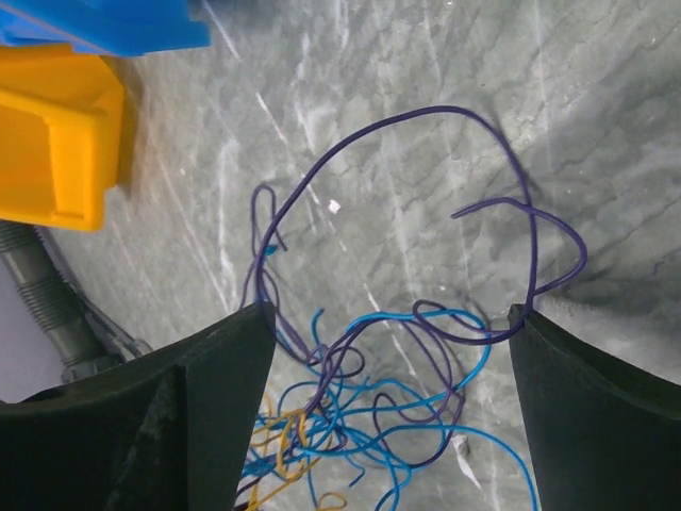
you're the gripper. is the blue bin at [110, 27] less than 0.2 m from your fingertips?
Yes.

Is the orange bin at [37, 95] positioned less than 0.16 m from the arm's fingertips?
No.

